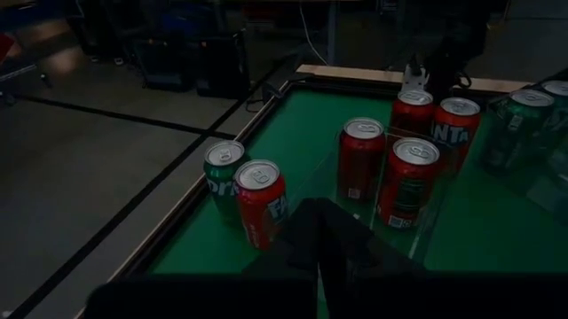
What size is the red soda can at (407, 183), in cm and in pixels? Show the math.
Actual size ≈ 12.9 cm
Endpoints: (397, 228), (419, 138)
Apparent size = √((419 - 397)² + (228 - 138)²) = 93 px
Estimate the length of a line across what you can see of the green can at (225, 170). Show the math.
Actual size ≈ 10.8 cm
Endpoints: (220, 212), (229, 141)
Apparent size = √((229 - 220)² + (212 - 141)²) = 72 px
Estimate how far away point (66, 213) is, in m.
1.736
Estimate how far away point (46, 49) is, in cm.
392.5
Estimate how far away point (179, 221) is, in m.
0.458
